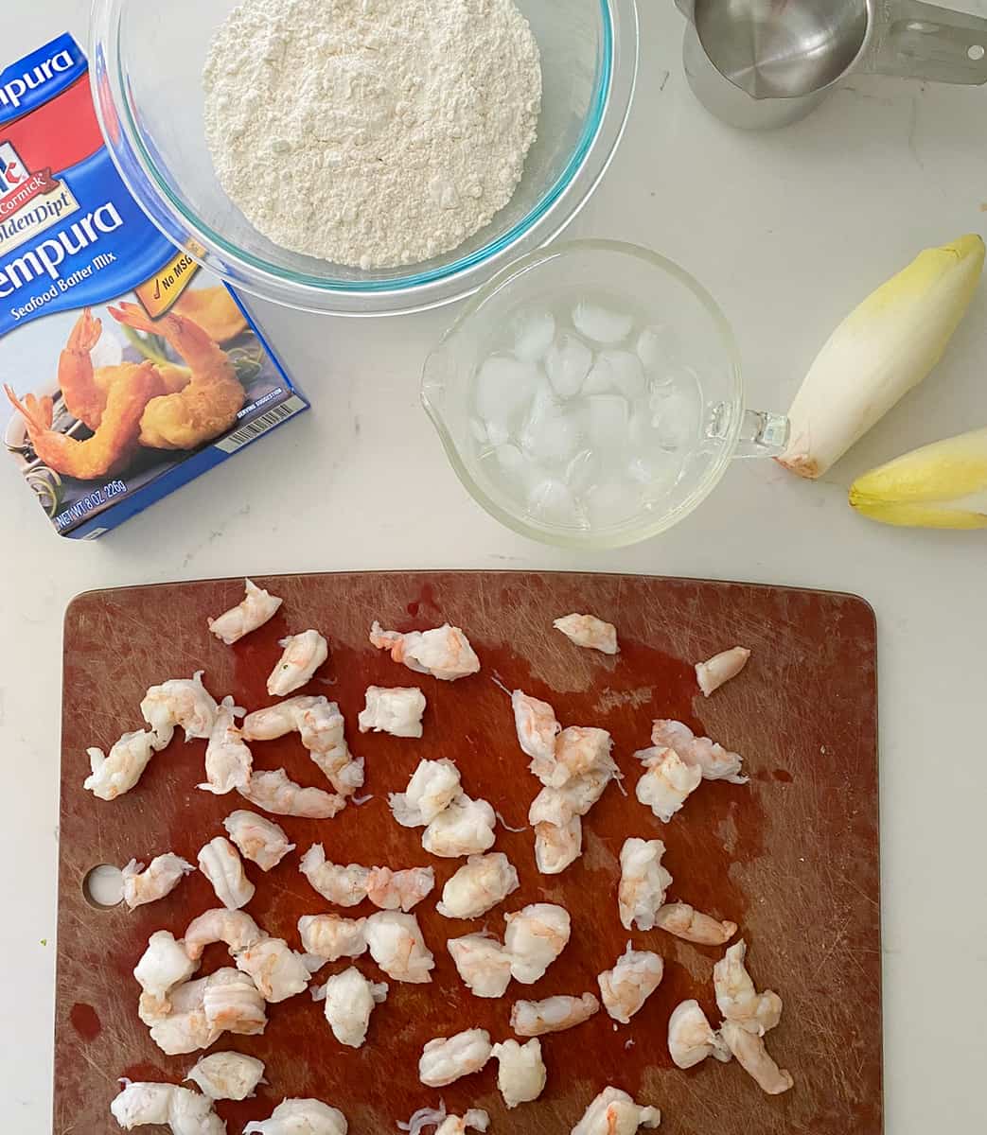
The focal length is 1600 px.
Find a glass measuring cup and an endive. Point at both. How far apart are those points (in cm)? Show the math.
Glass measuring cup: pixel (677, 359), depth ~ 68.8 cm
Endive: pixel (880, 353), depth ~ 68.7 cm
Offset in the image plane ~ 8.7 cm
Depth offset = 68.8 - 68.7 = 0.1 cm
Straight-line distance = sqrt(offset in the image plane**2 + depth offset**2) = sqrt(8.7**2 + 0.1**2) = 8.7 cm
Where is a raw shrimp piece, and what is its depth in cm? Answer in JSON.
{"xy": [430, 651], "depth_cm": 70.3}
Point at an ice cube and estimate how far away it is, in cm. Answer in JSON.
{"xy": [503, 387], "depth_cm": 68.9}
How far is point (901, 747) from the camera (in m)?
0.722
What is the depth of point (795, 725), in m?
0.716
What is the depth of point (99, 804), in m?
0.724
